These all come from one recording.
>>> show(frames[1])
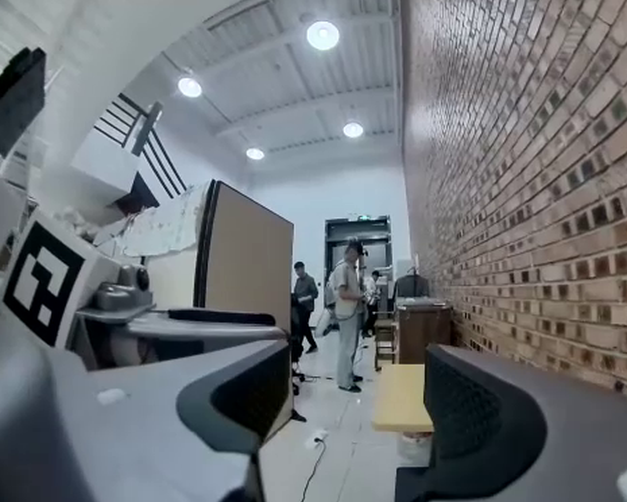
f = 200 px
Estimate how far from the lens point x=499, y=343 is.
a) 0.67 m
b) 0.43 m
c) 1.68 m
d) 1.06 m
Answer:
a
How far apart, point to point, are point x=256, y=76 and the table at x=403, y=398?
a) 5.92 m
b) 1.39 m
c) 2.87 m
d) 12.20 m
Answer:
a
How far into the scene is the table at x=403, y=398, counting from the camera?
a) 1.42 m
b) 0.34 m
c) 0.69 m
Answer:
c
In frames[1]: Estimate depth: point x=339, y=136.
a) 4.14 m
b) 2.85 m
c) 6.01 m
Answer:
c
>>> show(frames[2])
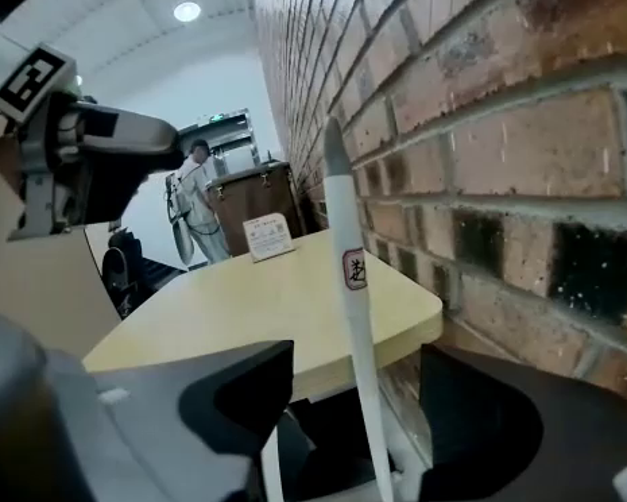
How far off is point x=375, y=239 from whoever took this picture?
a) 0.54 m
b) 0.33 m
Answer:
b
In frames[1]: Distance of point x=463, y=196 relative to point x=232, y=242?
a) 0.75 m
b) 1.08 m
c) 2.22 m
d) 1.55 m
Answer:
d
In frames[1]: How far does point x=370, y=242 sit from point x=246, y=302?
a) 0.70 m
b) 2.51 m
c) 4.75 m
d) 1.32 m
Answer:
c
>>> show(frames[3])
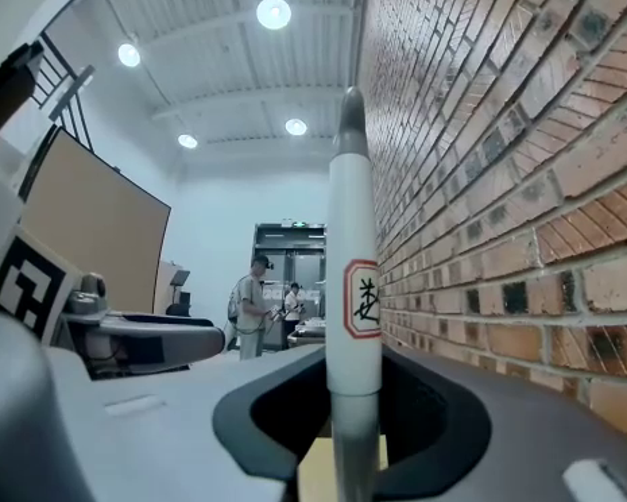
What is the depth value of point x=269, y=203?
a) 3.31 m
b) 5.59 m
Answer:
b
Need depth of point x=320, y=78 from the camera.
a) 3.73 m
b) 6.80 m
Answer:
a
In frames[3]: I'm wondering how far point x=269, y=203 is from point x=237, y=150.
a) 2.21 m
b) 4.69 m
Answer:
a
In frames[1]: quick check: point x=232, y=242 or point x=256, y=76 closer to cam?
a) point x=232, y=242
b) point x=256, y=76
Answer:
a
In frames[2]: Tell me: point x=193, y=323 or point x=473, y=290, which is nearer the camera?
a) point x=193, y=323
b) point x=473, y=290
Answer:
b
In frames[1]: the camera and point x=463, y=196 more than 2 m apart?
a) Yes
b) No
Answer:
b
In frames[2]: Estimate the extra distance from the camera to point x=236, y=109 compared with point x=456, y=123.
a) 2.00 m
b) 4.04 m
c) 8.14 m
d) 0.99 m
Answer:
b
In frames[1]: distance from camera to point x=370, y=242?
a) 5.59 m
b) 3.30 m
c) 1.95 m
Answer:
a
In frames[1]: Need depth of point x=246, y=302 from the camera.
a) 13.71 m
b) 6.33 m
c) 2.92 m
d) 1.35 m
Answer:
d
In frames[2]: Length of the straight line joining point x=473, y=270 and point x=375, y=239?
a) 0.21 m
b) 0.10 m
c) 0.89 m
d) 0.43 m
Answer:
a
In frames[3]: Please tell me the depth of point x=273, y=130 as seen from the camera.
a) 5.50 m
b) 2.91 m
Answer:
a
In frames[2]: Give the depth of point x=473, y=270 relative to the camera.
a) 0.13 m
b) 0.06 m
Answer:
a
